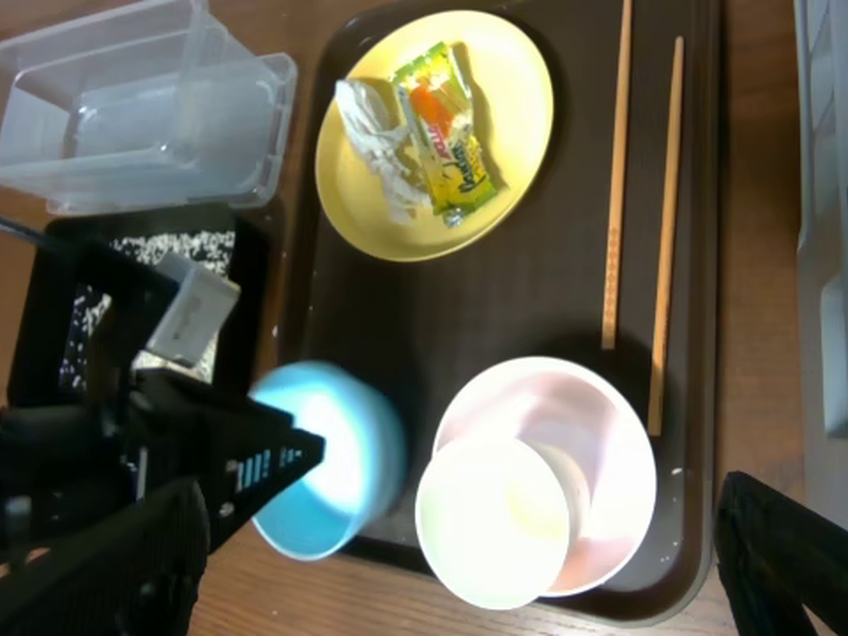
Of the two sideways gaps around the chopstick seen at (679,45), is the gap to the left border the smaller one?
no
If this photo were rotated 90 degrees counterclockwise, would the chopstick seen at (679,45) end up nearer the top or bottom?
top
